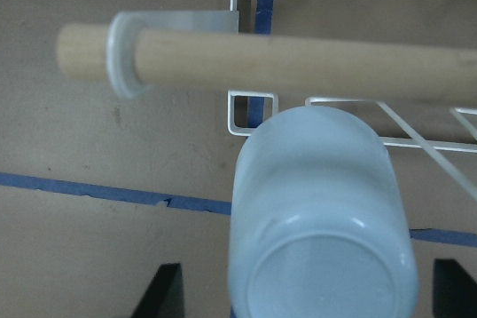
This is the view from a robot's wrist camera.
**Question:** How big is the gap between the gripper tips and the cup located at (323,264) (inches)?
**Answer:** 1.8 in

